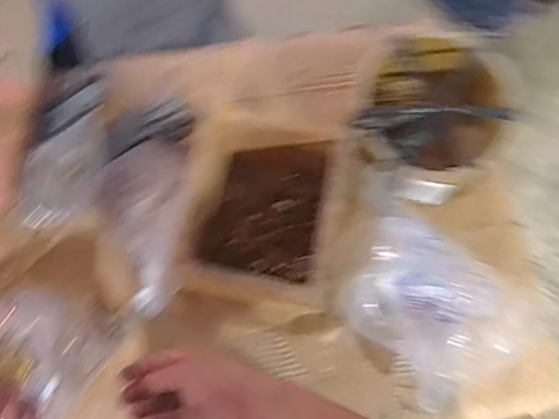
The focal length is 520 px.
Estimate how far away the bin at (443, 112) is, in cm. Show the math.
Edge pixels: (382, 62), (491, 145)
Real size ~ 20.0 cm
Apparent size = sqrt((491 - 382)**2 + (145 - 62)**2) = 137 px
Depth = focal length * real size / apparent size = 520 * 20.0 / 137 = 75.9 cm
